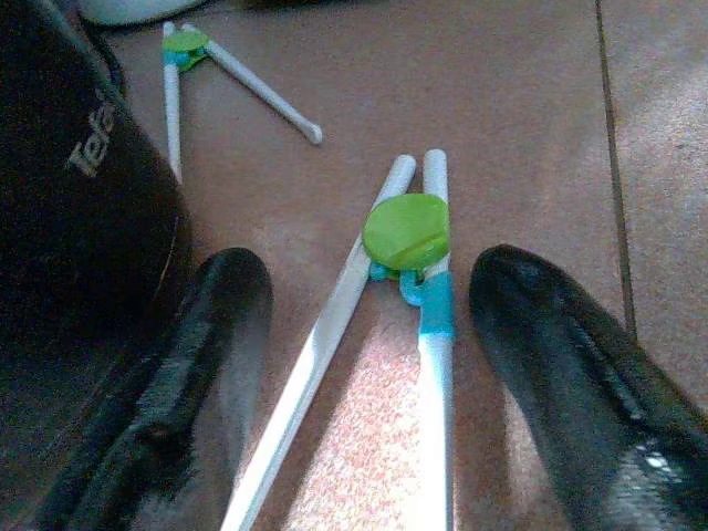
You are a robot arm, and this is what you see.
**In terms of distance from the camera, does the spot at (570, 282) exceed the green hinge at pixel (406, 231)?**
No.

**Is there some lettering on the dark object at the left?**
Yes, there is lettering on the dark object at the left.

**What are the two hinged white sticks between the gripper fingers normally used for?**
Picking up food

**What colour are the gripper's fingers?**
The gripper's fingers are black.

